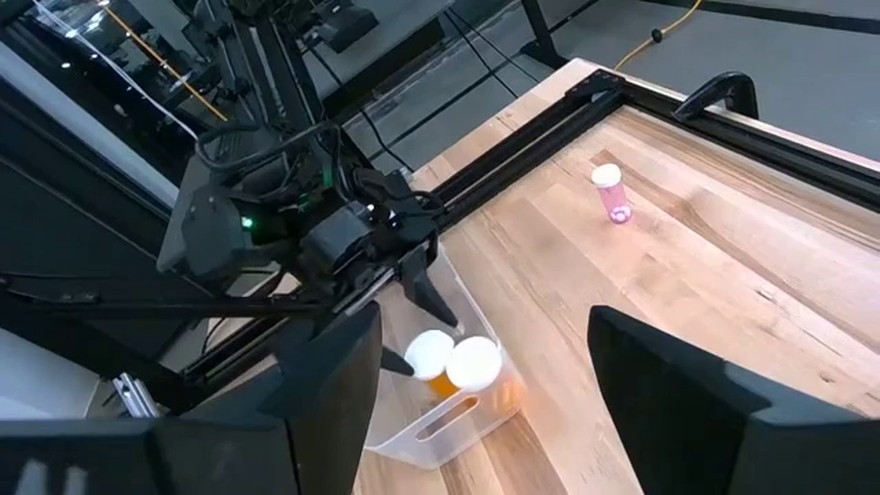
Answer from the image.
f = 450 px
**If the photo is cropped starting at the upper edge, would the round white cap near <429, 349> be removed before the pink bottle near <607, 178>?**
No

**Which side of the pink bottle near <607, 178> would I tap, right or left as seen in the image, to move it farther from the round white cap near <429, 349>?**
Left

**If a plate must go to the left of both the round white cap near <429, 349> and the pink bottle near <607, 178> in the image, which one must it go beside, the round white cap near <429, 349> or the pink bottle near <607, 178>?**
The round white cap

